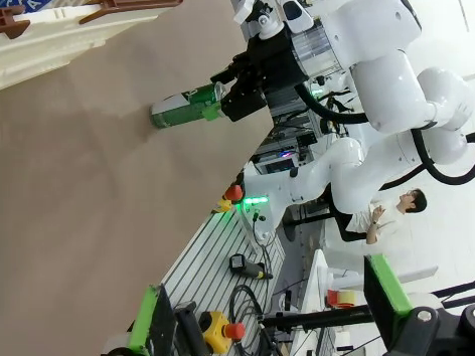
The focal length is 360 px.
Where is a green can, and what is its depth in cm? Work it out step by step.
Location: (196, 105)
Edges: (185, 91), (192, 119)
Size in pixels = sqrt((192 - 185)^2 + (119 - 91)^2) = 29 px
Real size ≈ 5.2 cm
Distance from the camera = focal length * real size / size in pixels = 360 * 5.2 / 29 = 64.6 cm
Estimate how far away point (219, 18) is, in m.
1.164
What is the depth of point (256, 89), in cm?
52.1
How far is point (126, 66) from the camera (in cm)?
61.5
